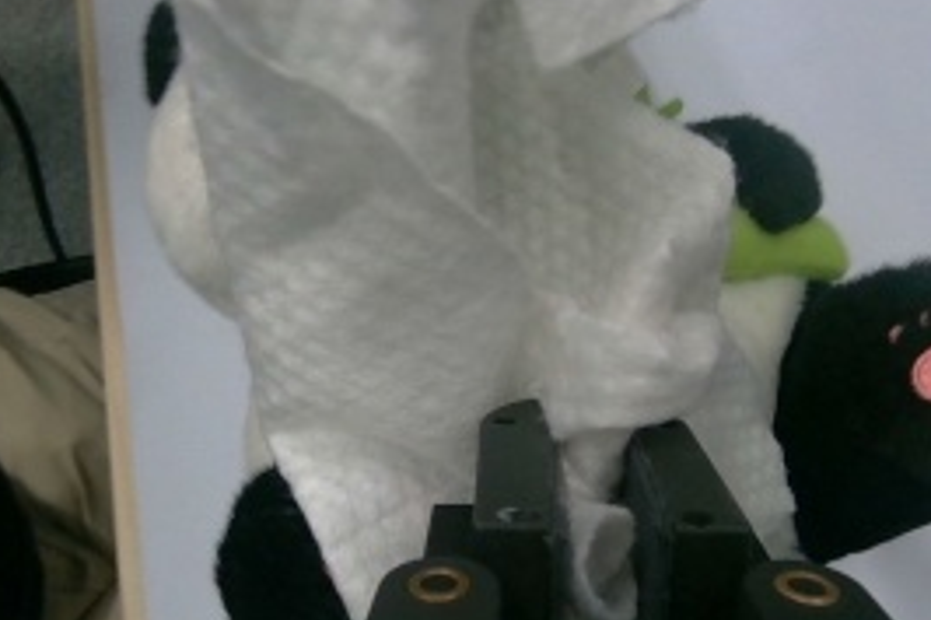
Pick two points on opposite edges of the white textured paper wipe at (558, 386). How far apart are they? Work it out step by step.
Real size ≈ 7.1 cm
Edges: (268, 438), (740, 354)
Size in pixels = √((740 − 268)² + (438 − 354)²) = 479 px
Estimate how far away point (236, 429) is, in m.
0.25
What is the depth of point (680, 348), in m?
0.10
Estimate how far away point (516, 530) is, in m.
0.07
